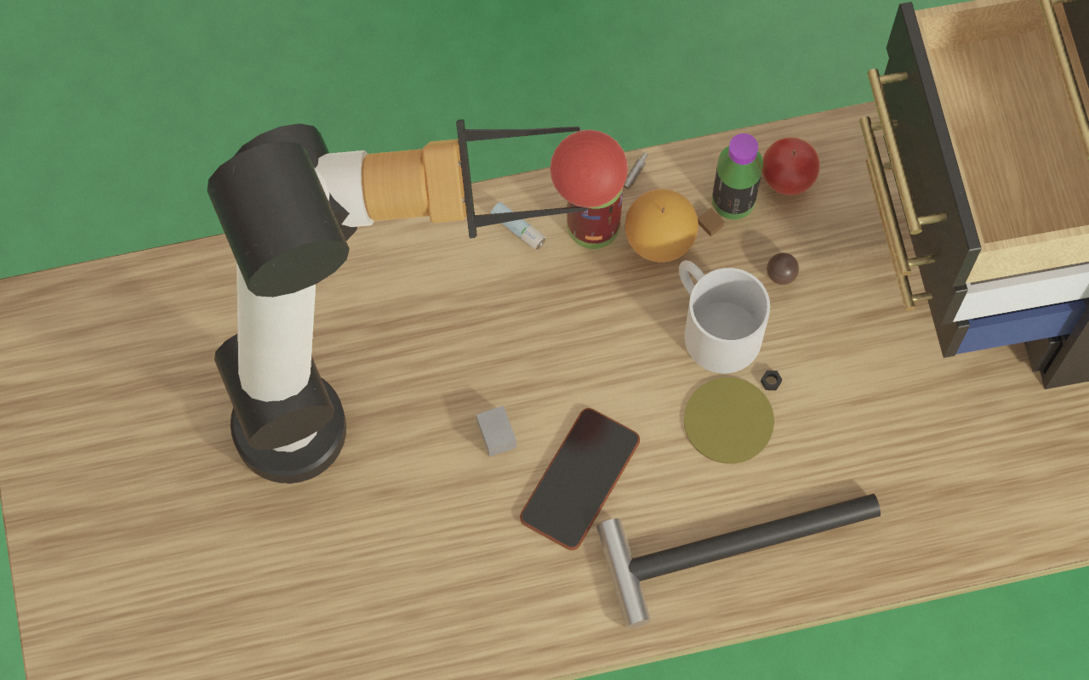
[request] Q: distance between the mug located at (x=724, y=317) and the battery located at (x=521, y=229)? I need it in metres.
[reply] 0.24 m
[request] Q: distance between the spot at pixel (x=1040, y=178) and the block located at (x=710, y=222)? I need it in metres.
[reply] 0.43 m
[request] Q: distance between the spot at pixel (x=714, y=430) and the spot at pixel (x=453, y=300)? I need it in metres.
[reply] 0.31 m
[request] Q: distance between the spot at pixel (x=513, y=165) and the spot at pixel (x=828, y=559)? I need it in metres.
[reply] 1.16 m
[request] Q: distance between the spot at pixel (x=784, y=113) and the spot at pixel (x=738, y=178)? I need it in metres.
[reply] 1.01 m
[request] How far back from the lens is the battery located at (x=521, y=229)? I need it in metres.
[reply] 2.38 m
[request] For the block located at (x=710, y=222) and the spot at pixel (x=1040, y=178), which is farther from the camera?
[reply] the block located at (x=710, y=222)
